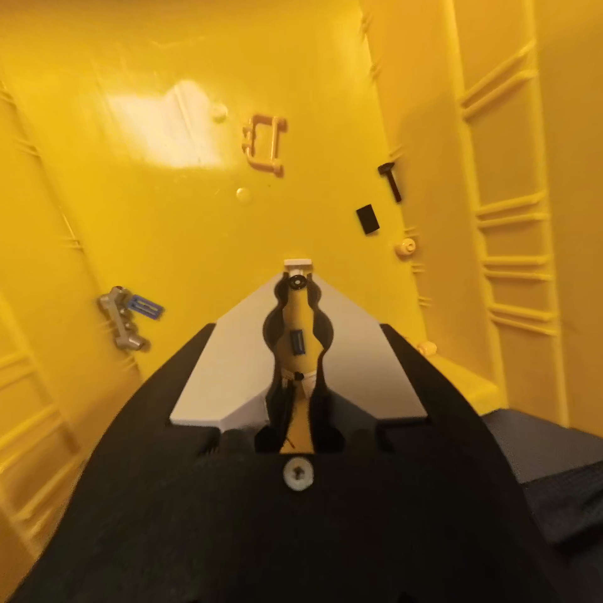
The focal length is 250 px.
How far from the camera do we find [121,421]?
63 mm

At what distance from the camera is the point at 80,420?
0.108 m

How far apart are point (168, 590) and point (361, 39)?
0.727 feet

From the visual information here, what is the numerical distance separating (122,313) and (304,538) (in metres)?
0.142

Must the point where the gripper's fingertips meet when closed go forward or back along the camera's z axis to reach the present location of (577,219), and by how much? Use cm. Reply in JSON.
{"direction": "back", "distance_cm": 6.8}

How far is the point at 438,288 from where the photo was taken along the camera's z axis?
0.154m

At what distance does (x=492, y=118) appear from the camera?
3.84 inches

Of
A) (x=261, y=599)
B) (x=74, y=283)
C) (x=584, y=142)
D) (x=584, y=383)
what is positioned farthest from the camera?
(x=74, y=283)

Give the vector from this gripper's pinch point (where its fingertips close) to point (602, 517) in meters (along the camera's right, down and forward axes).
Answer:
(0.239, 0.186, 0.049)

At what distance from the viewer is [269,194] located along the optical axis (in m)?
0.147

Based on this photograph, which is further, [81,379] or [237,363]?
[81,379]

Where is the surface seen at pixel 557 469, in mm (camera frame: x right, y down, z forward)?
(225, 147, 222)

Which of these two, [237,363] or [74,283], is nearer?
[237,363]

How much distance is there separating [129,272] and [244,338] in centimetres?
9.7

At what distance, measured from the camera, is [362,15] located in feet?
0.454

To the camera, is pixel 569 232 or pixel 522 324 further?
pixel 522 324

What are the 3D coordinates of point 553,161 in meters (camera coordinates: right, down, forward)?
(0.085, -0.047, 0.085)

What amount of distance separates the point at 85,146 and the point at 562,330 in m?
0.233

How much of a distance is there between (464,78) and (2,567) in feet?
0.742

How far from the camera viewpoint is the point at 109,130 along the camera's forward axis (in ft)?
0.425

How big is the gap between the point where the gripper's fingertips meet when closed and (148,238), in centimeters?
8.8

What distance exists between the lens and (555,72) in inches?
3.05

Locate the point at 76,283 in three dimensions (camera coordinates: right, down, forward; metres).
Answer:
(-0.113, -0.009, 0.126)

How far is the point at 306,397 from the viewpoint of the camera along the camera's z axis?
168 mm

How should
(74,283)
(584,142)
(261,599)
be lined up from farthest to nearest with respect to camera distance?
(74,283) > (584,142) > (261,599)

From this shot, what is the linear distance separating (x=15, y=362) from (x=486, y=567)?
0.143 meters

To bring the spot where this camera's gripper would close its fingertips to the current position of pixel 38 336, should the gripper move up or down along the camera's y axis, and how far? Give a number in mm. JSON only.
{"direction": "down", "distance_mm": 29}
